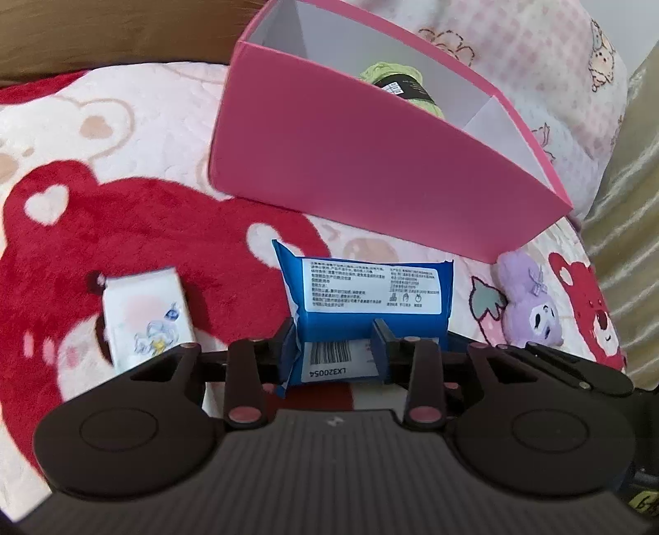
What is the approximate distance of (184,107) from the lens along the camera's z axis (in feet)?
0.735

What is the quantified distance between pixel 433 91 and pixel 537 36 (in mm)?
204

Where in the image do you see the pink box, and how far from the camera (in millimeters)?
(371, 173), 186 millimeters

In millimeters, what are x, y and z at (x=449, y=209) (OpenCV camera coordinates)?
(86, -33, 214)

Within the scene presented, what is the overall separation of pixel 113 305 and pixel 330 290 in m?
0.110

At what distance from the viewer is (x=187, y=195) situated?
7.36 inches

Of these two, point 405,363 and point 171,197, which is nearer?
point 405,363

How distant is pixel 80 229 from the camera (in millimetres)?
141

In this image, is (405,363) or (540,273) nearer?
(405,363)

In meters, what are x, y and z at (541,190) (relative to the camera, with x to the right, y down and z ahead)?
(0.159, -0.049, 0.190)

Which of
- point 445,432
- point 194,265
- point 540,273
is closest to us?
point 445,432

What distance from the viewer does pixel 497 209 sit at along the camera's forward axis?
0.694 feet

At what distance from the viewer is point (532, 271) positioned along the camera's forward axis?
23.9 cm

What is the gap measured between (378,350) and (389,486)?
0.080 metres

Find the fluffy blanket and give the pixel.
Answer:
(124, 231)

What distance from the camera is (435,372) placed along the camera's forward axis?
0.077 m

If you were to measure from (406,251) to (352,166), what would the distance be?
97mm

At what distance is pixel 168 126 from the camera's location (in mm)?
208

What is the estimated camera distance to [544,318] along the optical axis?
226 mm
